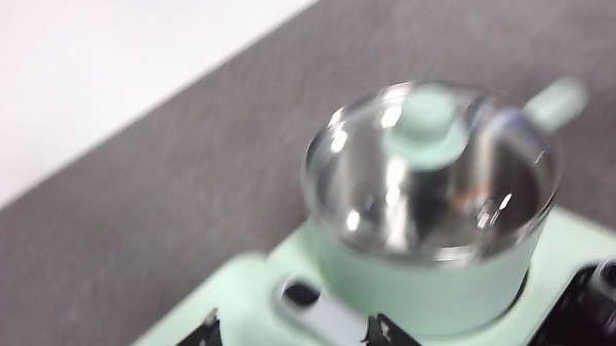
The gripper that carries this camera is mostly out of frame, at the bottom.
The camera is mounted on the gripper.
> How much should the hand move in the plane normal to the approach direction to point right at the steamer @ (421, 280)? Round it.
Right: 3 inches / down: 2 inches.
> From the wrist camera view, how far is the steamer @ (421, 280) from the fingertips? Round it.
6 inches.
